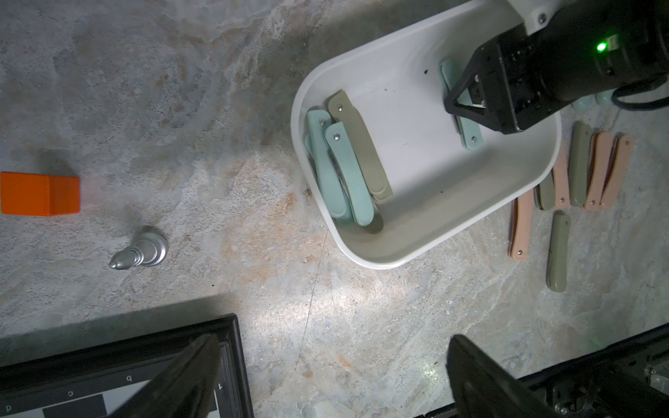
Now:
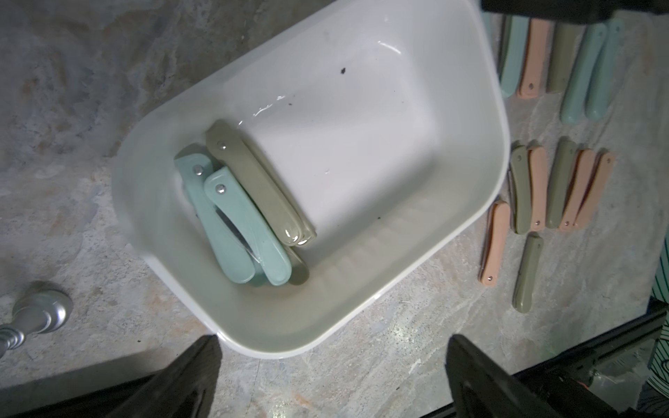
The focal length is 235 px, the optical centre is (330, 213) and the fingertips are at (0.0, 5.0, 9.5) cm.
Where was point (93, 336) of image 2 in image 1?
[180, 276]
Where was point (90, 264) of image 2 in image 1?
[184, 214]
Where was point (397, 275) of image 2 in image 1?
[442, 234]
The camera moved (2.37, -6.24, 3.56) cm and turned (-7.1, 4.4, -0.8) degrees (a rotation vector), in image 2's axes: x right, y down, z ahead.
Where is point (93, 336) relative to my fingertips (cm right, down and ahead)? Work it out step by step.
Match in image 1: (180, 276)
Lens distortion: small
With the camera's turn undone = (180, 276) rotated by (7.1, -4.4, 0.8) degrees = (157, 246)
Parallax in y = 246 - 336 = -90 px
Pixels from centre = 246 - 213 = 33 px
Depth = (focal length * move down - pixels from centre * move ahead) / parallax = (235 * (-6.24) - 33 * 3.56) / (-90) = (-1466.4 - 117.48) / (-90) = -1583.88 / (-90) = 17.6 cm
Right of the camera ≈ -17.8 cm
Down from the camera ≈ 8.7 cm
From the fingertips = (right, down, depth) - fingertips = (-17.8, 8.7, 17.6) - (0.0, 5.0, 9.5) = (-17.8, 3.7, 8.1) cm
If I closed now, would that point be between the fingertips? no
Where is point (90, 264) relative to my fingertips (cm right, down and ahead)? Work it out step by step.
Match in image 1: (184, 214)
Lens distortion: small
With the camera's turn undone = (184, 214) rotated by (7.1, -4.4, 0.8) degrees = (157, 182)
Parallax in y = 182 - 264 = -82 px
Pixels from centre = 182 - 213 = -31 px
Depth = (focal length * move down - pixels from centre * move ahead) / parallax = (235 * (-6.24) - (-31) * 3.56) / (-82) = (-1466.4 - (-110.36)) / (-82) = -1356.04 / (-82) = 16.5 cm
Right of the camera ≈ -16.9 cm
Down from the camera ≈ 3.4 cm
From the fingertips = (right, down, depth) - fingertips = (-16.9, 3.4, 16.5) - (0.0, 5.0, 9.5) = (-16.9, -1.6, 7.0) cm
If I closed now, would that point be between the fingertips? no
